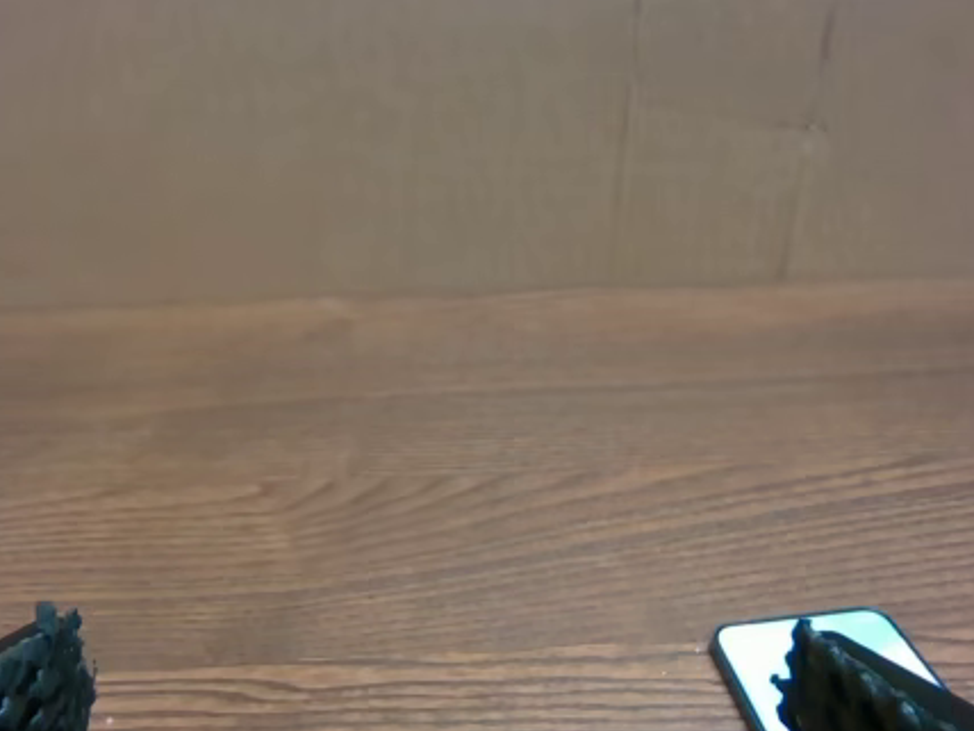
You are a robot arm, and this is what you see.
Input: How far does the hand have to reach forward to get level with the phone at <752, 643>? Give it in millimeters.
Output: ~150 millimeters.
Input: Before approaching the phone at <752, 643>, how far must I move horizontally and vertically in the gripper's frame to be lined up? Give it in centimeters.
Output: 12.4 centimeters to the right / 14.5 centimeters down.
